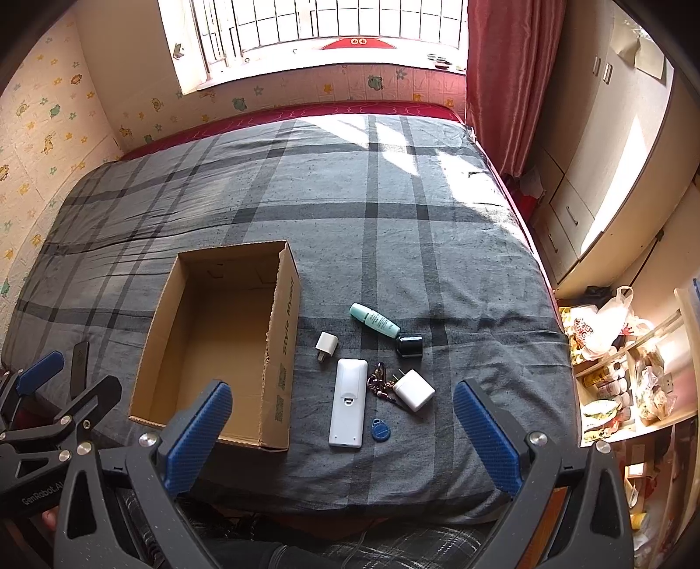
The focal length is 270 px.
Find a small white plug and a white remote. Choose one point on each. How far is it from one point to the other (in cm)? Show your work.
Small white plug: pixel (327, 344), depth: about 40.9 cm
White remote: pixel (351, 376), depth: about 39.1 cm
Gap in the image plane: about 5.8 cm
Depth gap = 40.9 - 39.1 = 1.8 cm
Straight-line distance = sqrt(gap in the image plane^2 + depth gap^2) = sqrt(5.8^2 + 1.8^2) = 6.1 cm
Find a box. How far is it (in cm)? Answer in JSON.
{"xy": [227, 313], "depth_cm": 47.1}
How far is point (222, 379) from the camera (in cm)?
40.9
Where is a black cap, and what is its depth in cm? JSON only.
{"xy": [409, 344], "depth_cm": 39.1}
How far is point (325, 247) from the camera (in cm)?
53.5
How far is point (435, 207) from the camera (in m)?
0.58
